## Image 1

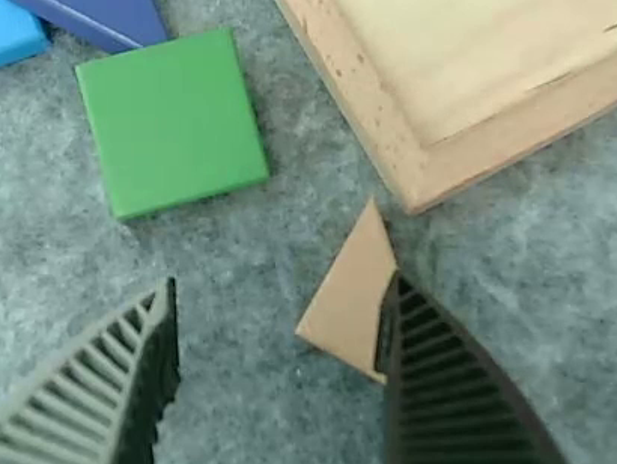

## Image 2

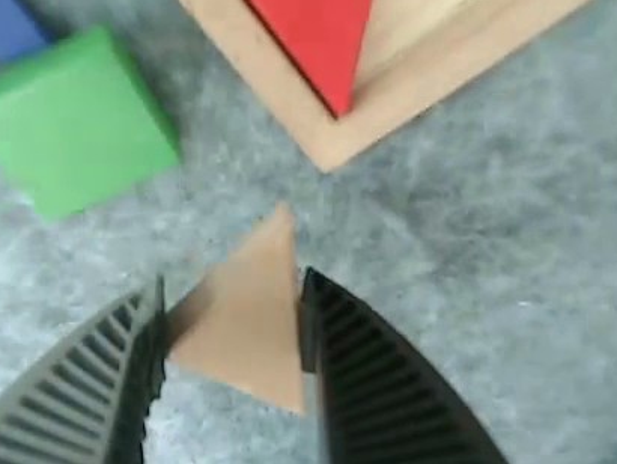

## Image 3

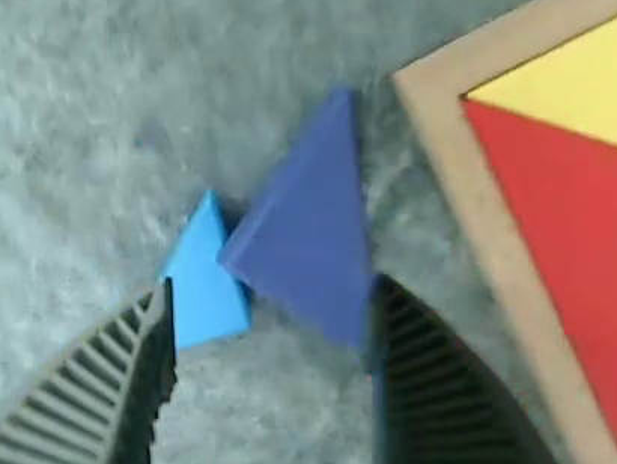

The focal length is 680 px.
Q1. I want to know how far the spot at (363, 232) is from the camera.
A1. about 15.3 cm

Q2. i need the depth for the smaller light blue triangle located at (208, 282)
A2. about 15.3 cm

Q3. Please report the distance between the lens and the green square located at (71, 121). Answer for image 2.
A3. about 13.3 cm

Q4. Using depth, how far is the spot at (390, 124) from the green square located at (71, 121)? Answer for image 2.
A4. about 6.6 cm

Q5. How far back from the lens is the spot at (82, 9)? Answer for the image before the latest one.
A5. about 13.6 cm

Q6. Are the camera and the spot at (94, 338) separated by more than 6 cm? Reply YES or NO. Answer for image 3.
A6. YES

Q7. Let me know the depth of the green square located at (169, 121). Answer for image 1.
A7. about 12.8 cm

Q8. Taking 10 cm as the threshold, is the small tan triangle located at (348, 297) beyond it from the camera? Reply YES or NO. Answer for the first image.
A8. YES

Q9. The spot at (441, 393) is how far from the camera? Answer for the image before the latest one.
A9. about 9.9 cm

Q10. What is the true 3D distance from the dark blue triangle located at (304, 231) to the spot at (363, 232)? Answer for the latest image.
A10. about 1.4 cm

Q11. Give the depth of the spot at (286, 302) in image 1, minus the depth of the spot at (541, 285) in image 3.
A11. -2.3 cm

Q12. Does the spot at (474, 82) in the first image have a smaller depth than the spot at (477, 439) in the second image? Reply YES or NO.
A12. NO

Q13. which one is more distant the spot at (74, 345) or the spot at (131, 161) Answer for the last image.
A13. the spot at (131, 161)

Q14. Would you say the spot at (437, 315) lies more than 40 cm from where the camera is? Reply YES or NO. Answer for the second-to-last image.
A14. NO

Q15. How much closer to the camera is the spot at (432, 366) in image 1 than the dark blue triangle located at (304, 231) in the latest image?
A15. 3.9 cm

